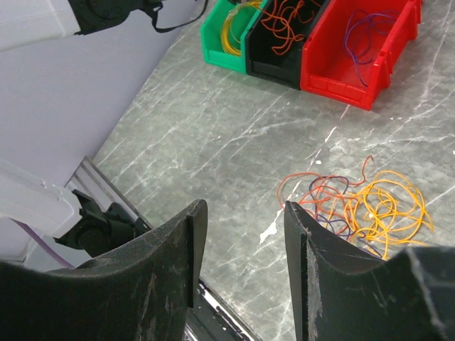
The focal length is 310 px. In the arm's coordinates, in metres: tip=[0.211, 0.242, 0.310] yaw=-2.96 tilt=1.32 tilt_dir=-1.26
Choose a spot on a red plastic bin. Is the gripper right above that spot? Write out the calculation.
Red plastic bin: at (325, 52)
Spot straight below the gripper: (358, 270)
Offset right in the image ≈ -0.001 m
Offset up in the image ≈ 0.329 m
Image right, in the arm's axes = (cos(yaw), sin(yaw)) = (cos(-2.96), sin(-2.96)) = (-0.984, -0.181)
Image up, in the arm's axes = (-sin(yaw), cos(yaw)) = (0.181, -0.984)
Move = offset right × image right + offset up × image up = -0.001 × (-0.984, -0.181) + 0.329 × (0.181, -0.984) = (0.061, -0.324) m
Target = tip + move = (0.211, 0.242) + (0.061, -0.324) = (0.272, -0.082) m
Length of the move = √(0.061² + (-0.324)²) = 0.330 m
Lined up (within 0.02 m)? 0.330 ≥ 0.02, so no
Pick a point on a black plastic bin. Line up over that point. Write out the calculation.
Black plastic bin: at (273, 67)
Spot straight below the gripper: (358, 270)
Offset right in the image ≈ -0.090 m
Offset up in the image ≈ 0.327 m
Image right, in the arm's axes = (cos(yaw), sin(yaw)) = (cos(-2.96), sin(-2.96)) = (-0.984, -0.181)
Image up, in the arm's axes = (-sin(yaw), cos(yaw)) = (0.181, -0.984)
Move = offset right × image right + offset up × image up = -0.090 × (-0.984, -0.181) + 0.327 × (0.181, -0.984) = (0.148, -0.305) m
Target = tip + move = (0.211, 0.242) + (0.148, -0.305) = (0.359, -0.063) m
Length of the move = √(0.148² + (-0.305)²) = 0.339 m
Lined up already (within 0.02 m)? 0.339 ≥ 0.02, so no
